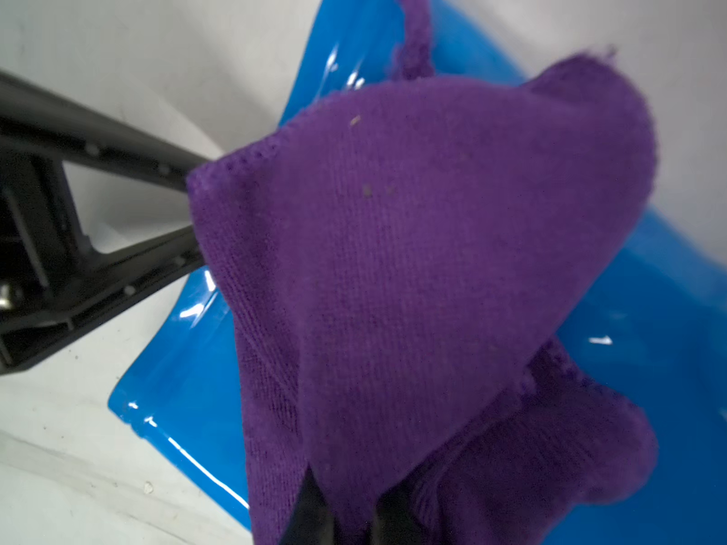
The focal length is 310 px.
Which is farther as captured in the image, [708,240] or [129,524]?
[129,524]

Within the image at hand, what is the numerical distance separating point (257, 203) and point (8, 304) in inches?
2.45

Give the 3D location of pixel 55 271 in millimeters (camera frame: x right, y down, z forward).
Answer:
(-84, 0, 79)

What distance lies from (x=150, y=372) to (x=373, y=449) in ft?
0.394

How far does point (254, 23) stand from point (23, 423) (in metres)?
0.209

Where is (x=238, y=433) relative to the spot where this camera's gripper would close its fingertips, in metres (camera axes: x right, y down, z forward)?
(-0.051, 0.015, 0.036)

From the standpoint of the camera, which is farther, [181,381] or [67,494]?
[67,494]

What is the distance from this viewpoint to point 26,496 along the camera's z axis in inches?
6.18

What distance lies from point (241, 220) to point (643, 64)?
119mm

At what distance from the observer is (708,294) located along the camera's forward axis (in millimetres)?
96

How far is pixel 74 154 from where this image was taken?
6.7 cm

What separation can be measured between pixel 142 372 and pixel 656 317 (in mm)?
195

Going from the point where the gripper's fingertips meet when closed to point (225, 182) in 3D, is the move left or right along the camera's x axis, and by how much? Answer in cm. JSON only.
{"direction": "left", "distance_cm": 3.3}

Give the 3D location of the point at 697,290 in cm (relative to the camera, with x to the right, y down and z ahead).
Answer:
(10.0, 0.5, 9.6)

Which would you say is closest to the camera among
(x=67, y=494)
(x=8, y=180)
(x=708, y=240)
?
(x=8, y=180)

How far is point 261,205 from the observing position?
0.078 meters

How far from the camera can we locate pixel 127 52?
0.358 ft

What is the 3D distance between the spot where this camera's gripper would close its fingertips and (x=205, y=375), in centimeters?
7.4

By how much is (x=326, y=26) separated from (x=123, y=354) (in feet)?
0.491

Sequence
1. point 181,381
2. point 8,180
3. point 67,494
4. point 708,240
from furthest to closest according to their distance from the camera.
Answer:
point 67,494 → point 181,381 → point 708,240 → point 8,180

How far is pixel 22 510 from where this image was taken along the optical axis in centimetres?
15.9

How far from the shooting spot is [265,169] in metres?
0.078

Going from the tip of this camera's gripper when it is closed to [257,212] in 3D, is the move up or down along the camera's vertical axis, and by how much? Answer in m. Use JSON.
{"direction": "up", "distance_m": 0.065}

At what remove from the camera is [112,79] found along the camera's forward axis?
0.366 ft

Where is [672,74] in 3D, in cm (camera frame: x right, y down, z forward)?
(8.7, -5.2, 8.9)

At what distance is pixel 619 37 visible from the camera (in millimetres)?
89

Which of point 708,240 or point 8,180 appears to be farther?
point 708,240
